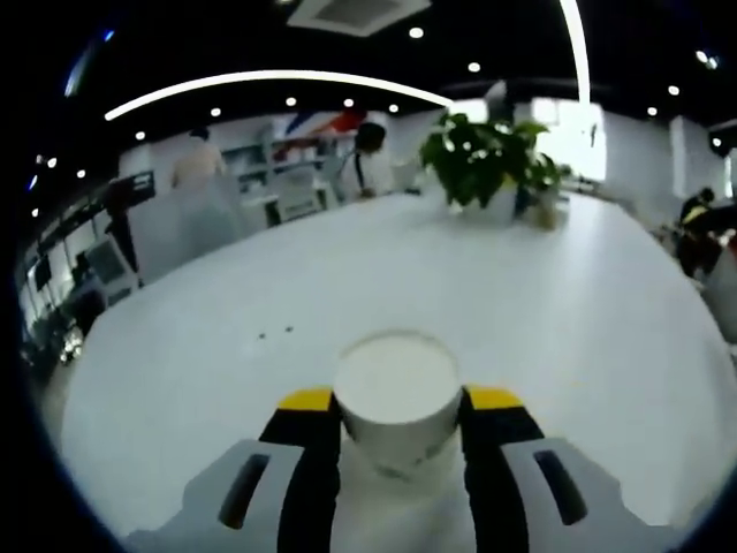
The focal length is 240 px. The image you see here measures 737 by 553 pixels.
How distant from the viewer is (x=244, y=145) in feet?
11.40

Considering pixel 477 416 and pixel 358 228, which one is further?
pixel 358 228

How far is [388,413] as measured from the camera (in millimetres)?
76

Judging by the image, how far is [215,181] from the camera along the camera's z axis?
23.67 inches

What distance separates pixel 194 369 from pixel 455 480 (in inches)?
10.96

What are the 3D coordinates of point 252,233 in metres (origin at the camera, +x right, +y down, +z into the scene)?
(-0.485, -0.173, 0.731)

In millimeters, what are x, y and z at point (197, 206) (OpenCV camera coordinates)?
(-631, -247, 570)

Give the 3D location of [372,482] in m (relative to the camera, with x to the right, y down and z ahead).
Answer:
(-0.013, 0.121, 0.113)

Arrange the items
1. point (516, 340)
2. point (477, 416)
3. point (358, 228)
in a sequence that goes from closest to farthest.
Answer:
point (477, 416) → point (516, 340) → point (358, 228)

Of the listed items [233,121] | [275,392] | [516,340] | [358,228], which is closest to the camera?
[275,392]

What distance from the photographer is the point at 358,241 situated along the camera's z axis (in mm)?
530

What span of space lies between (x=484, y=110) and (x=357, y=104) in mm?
2996

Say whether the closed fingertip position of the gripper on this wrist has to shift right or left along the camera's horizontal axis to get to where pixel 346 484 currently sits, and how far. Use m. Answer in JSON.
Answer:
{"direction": "left", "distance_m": 0.027}

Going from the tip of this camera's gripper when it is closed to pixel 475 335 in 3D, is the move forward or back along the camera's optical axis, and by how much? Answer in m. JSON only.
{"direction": "forward", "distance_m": 0.106}

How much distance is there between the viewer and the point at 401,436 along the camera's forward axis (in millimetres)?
75

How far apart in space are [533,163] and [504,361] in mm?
523

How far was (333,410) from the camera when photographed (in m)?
0.09

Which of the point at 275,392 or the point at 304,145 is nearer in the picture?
the point at 275,392

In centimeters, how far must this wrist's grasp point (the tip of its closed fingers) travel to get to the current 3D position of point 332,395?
3.8

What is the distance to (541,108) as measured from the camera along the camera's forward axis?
11.316ft

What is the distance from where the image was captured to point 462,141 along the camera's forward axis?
1.509 feet

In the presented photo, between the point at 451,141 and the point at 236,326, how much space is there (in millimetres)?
545

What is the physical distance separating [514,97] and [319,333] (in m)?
6.00

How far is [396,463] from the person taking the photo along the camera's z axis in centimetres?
8.7

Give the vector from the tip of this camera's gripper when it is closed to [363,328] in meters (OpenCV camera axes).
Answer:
(-0.030, -0.003, 0.132)

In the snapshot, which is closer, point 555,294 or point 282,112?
point 555,294

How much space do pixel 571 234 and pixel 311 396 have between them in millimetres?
666
